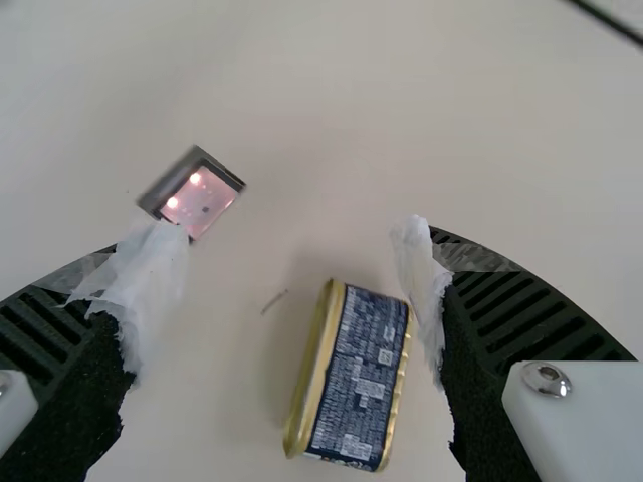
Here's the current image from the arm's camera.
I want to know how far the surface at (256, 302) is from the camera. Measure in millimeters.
265 mm.

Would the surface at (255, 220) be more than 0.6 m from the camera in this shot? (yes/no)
No.

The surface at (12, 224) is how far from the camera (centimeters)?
25.3 cm.

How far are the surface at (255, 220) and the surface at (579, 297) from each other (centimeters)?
25.7 cm.

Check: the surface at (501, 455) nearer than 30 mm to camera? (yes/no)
No.

